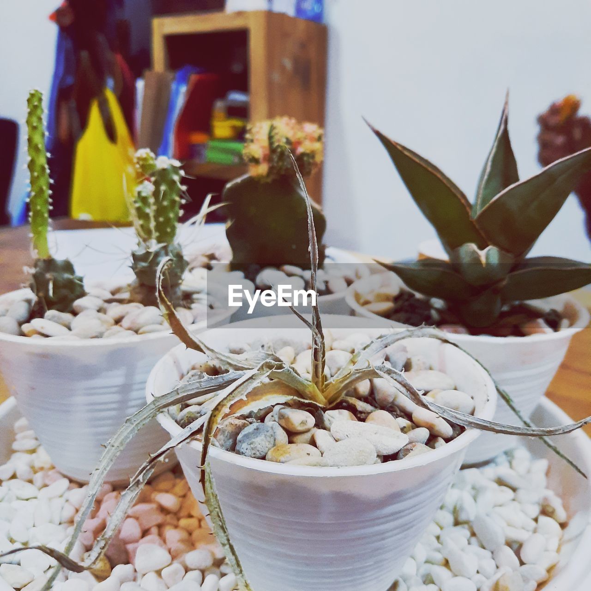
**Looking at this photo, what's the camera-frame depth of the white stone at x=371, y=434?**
Approximately 24.6 centimeters.

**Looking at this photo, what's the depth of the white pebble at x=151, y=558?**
Approximately 27.4 centimeters.

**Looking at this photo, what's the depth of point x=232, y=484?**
Approximately 23.4 centimeters.

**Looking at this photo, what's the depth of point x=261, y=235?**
Approximately 40.7 centimeters.

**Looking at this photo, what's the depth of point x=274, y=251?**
Approximately 41.0 centimeters.

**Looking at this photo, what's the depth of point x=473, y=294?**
Approximately 33.3 centimeters.

